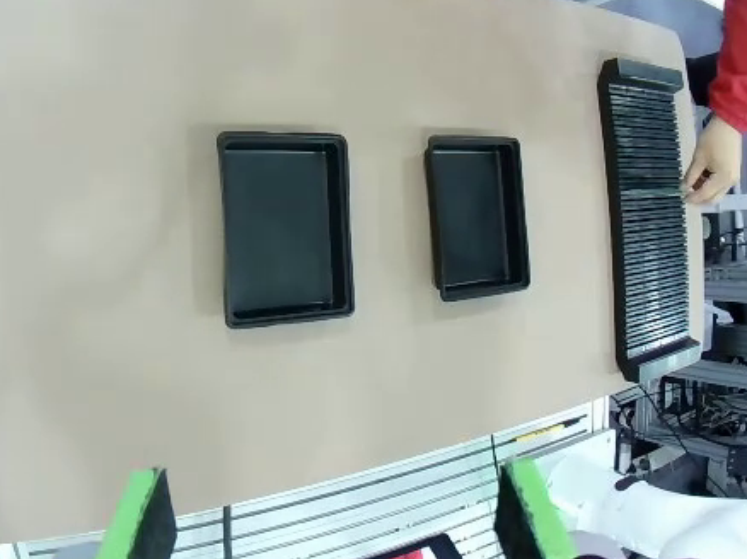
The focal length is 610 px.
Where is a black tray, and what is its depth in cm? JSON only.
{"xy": [283, 179], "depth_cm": 62.9}
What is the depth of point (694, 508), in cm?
77.7
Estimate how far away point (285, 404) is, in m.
0.647
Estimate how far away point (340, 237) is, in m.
0.640
